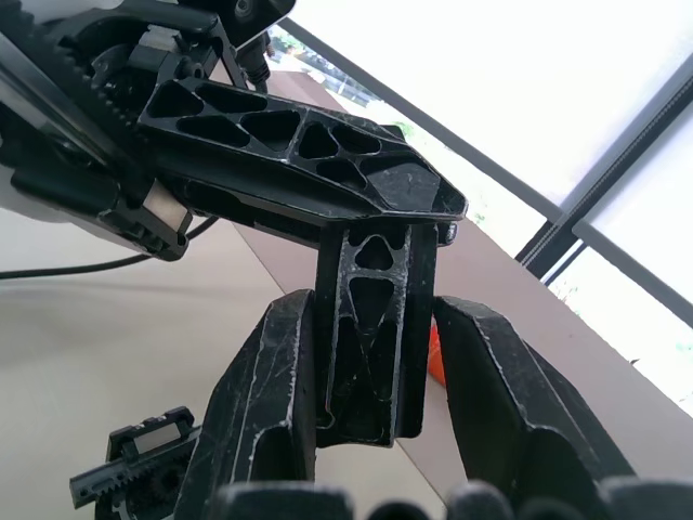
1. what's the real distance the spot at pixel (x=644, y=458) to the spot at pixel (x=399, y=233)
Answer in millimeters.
474 mm
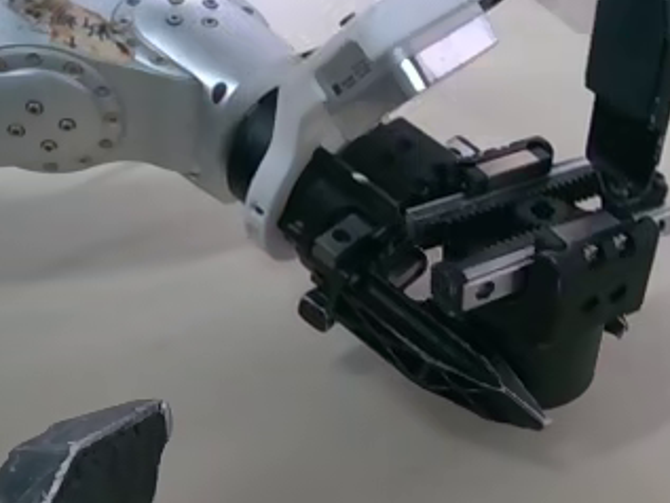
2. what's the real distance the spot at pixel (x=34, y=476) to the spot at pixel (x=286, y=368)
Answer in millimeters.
211 mm
